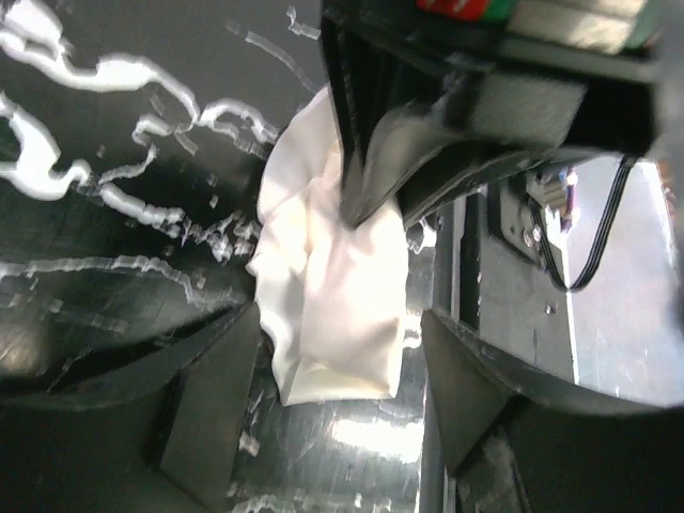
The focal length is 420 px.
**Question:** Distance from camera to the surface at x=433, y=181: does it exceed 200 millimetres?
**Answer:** Nope

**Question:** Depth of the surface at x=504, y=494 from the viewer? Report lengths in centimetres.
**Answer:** 8 centimetres

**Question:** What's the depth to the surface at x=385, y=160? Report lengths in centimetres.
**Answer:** 11 centimetres

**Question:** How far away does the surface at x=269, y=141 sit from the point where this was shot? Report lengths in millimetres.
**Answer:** 181 millimetres

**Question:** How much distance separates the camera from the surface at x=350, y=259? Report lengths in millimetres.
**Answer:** 155 millimetres

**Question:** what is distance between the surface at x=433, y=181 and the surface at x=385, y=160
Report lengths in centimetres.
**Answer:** 3 centimetres

